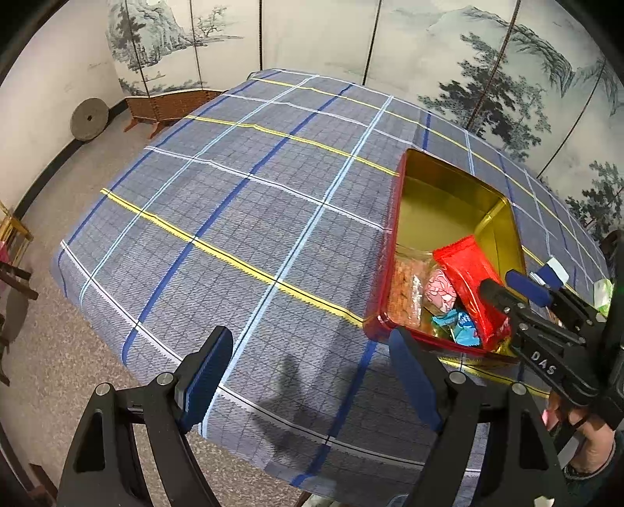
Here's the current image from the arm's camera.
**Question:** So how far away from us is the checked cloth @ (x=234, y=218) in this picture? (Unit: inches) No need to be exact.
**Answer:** 10 in

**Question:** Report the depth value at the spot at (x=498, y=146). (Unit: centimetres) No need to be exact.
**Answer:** 73 cm

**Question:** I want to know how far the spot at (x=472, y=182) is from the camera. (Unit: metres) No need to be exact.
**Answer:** 0.27 m

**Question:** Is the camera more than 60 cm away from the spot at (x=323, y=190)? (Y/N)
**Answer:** N

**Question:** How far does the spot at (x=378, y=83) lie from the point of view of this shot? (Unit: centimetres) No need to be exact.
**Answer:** 80 cm

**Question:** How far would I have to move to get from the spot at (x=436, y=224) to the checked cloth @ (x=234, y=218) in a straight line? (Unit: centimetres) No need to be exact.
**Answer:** 24 cm

